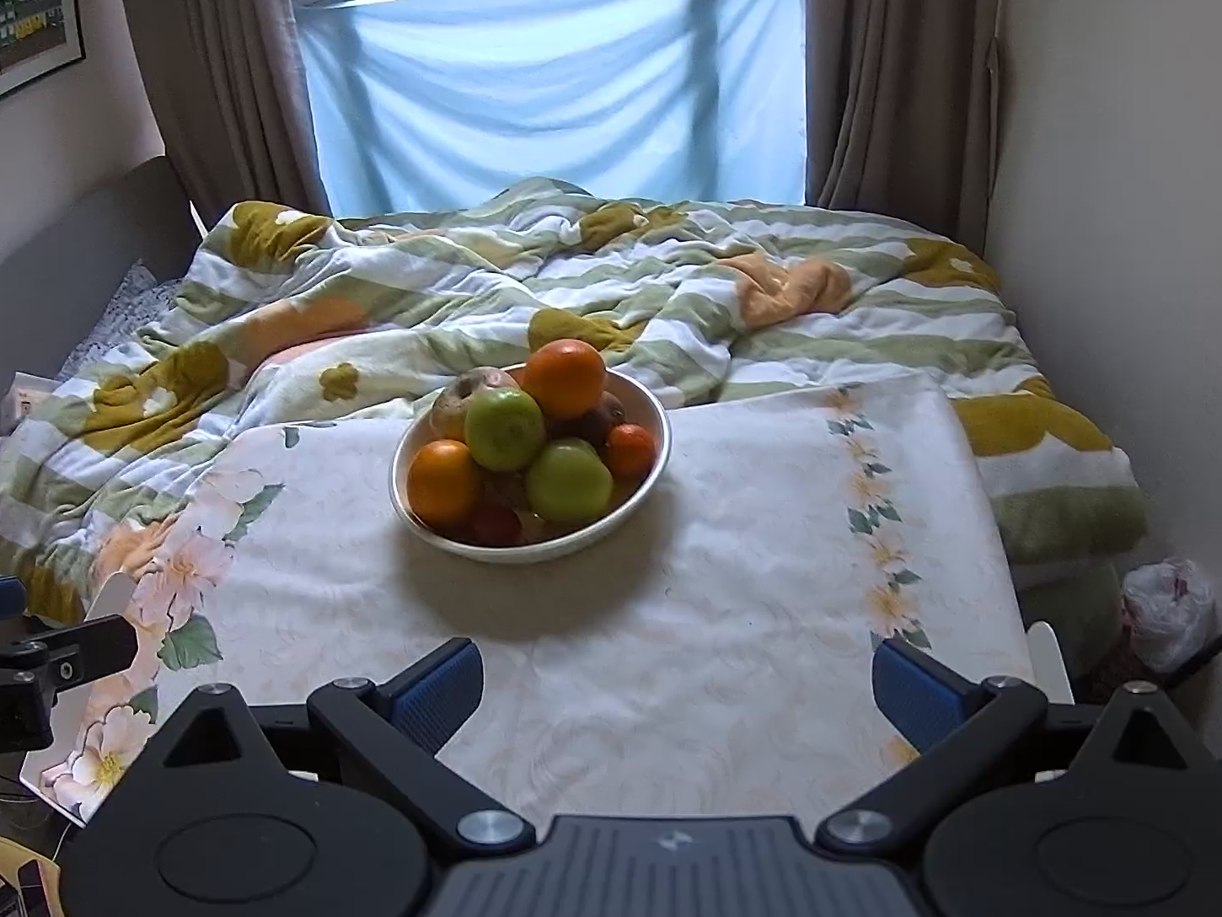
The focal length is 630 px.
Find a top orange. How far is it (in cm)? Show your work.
Pixel: (565, 379)
Edges: (541, 347), (593, 409)
Apparent size = √((593 − 541)² + (409 − 347)²) = 81 px
True size ≈ 5.2 cm
Distance = focal length × true size ÷ apparent size = 630 × 5.2 ÷ 81 = 40.4 cm
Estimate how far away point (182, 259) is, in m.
1.23
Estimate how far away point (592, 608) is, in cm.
36.4
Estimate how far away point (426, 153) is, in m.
1.40
